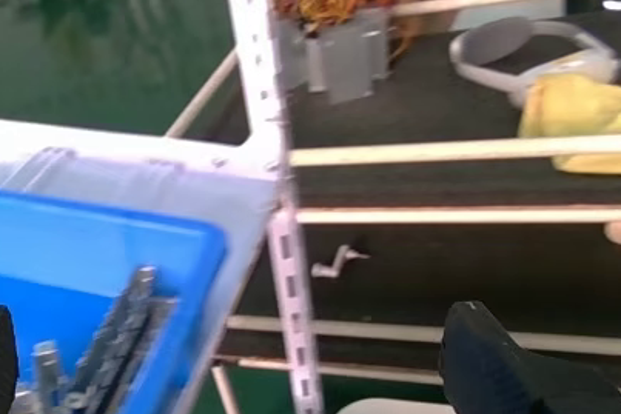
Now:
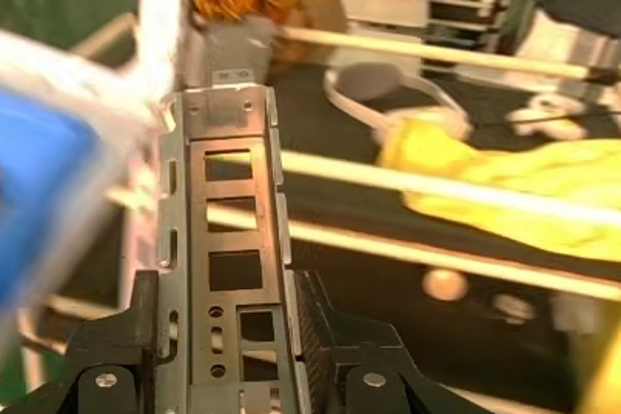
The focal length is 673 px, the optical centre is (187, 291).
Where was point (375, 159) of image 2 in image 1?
[517, 124]
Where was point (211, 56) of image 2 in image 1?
[328, 60]
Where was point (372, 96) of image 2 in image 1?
[505, 53]
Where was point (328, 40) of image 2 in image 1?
[448, 6]
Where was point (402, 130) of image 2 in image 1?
[540, 88]
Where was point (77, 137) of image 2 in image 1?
[213, 236]
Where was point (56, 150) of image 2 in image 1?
[197, 249]
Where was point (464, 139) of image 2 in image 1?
[613, 79]
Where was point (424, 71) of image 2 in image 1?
[563, 7]
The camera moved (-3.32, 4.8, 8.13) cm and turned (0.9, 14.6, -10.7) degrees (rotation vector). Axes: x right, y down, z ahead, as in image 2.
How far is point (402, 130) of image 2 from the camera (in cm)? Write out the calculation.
Match in image 1: (540, 88)
Lens distortion: small
Without the rotation = (540, 88) rotated by (-0.9, -14.6, 10.7) degrees = (370, 165)
Disparity in y = 165 - 130 = 35 px
Pixels from centre = 165 - 291 = -126 px
Depth = (focal length · move down - pixels from centre · move ahead) / disparity = (673 · 4.8 - (-126) · 8.13) / 35 = (3230.4 - (-1024.38)) / 35 = 4254.78 / 35 = 121.6 cm
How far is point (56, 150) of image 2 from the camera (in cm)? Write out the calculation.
Match in image 1: (197, 249)
Lens distortion: small
Without the rotation = (197, 249) rotated by (-0.9, -14.6, 10.7) degrees = (30, 245)
Disparity in y = 245 - 150 = 95 px
Pixels from centre = 245 - 291 = -46 px
Depth = (focal length · move down - pixels from centre · move ahead) / disparity = (673 · 4.8 - (-46) · 8.13) / 95 = (3230.4 - (-373.98)) / 95 = 3604.38 / 95 = 37.9 cm
